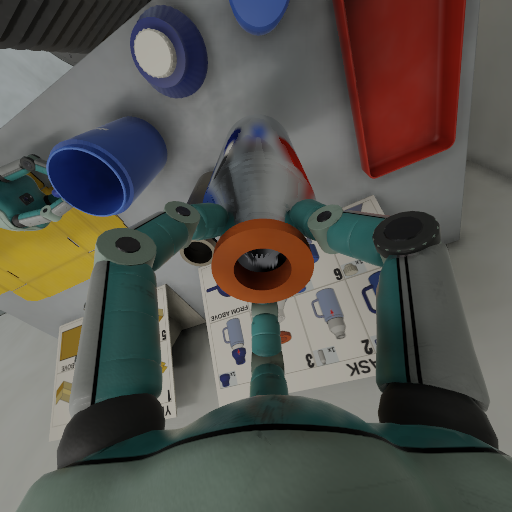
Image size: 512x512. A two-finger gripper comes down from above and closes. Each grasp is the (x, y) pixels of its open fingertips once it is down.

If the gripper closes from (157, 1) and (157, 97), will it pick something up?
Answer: Yes

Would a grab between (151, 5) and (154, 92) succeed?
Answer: Yes

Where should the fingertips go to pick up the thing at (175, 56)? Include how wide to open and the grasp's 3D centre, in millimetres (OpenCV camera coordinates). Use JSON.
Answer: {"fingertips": [[156, 3], [168, 99]], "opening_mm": 86, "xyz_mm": [-112, -242, 278]}

